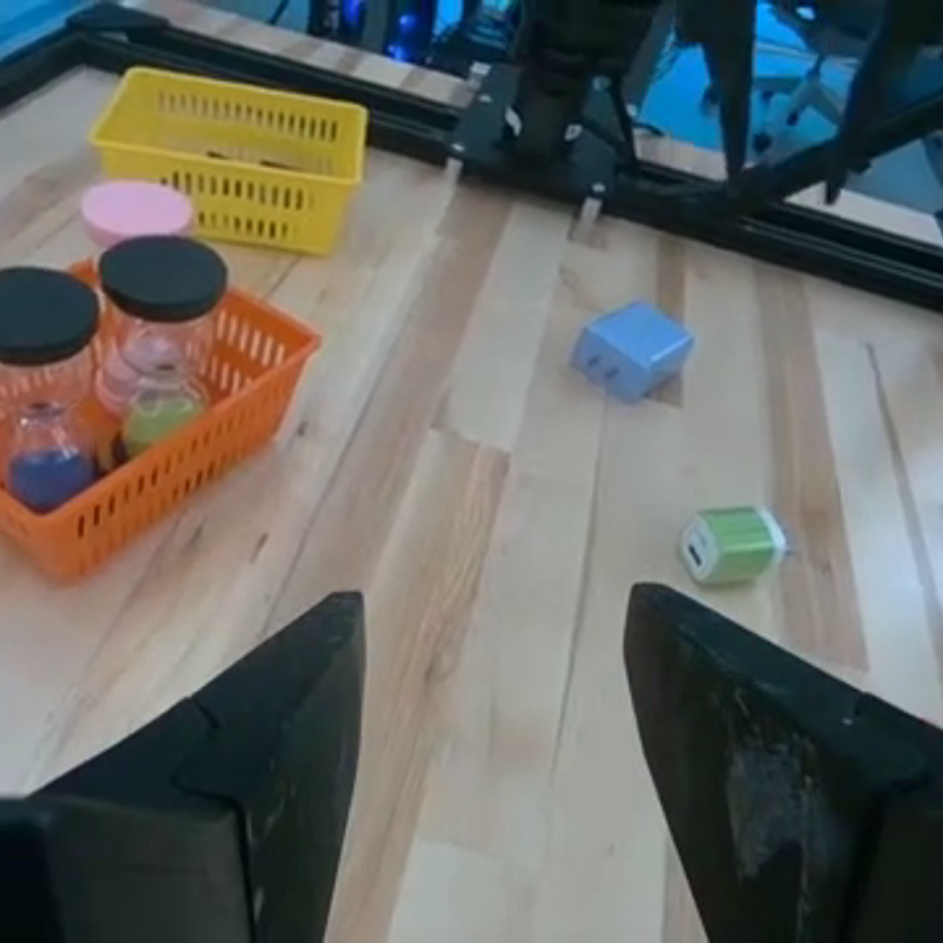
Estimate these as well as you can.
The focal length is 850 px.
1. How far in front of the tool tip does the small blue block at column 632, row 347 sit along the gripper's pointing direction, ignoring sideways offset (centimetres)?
The small blue block at column 632, row 347: 37.1 centimetres.
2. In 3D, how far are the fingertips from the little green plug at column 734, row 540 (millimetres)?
Roughly 294 millimetres.
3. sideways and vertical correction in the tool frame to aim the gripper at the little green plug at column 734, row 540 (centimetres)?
Shift 12.5 centimetres to the right and 9.8 centimetres down.
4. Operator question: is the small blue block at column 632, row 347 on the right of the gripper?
yes
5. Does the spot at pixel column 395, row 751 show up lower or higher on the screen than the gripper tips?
The spot at pixel column 395, row 751 is lower in the 2D image.
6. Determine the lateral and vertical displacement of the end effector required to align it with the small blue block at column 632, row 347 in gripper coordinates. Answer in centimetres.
In the tool frame, pointing the fingers straight at the small blue block at column 632, row 347 calls for a shift of 10.2 centimetres to the right and 3.6 centimetres down.
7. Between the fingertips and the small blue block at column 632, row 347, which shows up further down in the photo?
In the photo, the fingertips appear further down.
